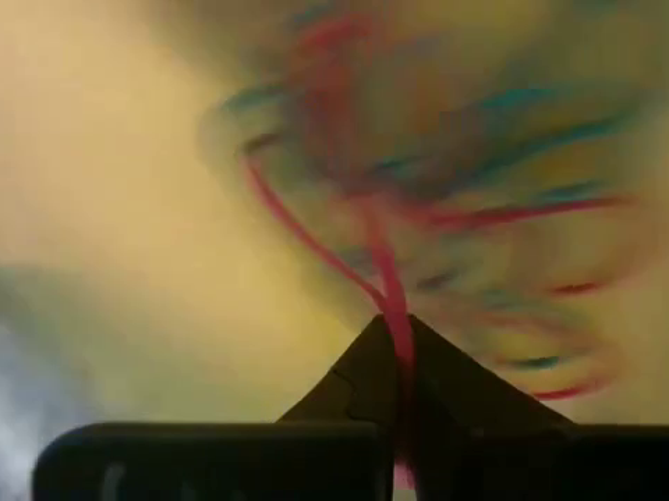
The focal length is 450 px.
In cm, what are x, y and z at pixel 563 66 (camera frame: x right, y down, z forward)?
(4.6, -3.7, 8.8)

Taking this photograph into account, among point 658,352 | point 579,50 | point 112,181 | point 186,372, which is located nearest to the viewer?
point 579,50

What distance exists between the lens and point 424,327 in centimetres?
9.5

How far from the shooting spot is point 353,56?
101 mm

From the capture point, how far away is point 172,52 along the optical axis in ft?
0.389

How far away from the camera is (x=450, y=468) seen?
6.4cm

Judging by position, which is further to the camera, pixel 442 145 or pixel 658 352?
pixel 658 352

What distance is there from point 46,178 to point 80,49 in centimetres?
6.2

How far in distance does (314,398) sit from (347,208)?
0.238 feet

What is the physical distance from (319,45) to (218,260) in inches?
3.53

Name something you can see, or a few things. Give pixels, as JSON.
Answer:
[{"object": "red band", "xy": [385, 299]}]

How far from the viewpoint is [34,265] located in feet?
0.687

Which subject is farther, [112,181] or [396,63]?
[112,181]

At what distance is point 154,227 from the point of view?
168mm

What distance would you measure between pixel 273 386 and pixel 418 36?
0.168 meters

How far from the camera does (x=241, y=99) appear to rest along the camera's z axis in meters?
0.119

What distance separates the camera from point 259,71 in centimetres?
11.2

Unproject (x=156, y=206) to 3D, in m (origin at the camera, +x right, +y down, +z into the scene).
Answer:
(-0.061, -0.015, 0.160)
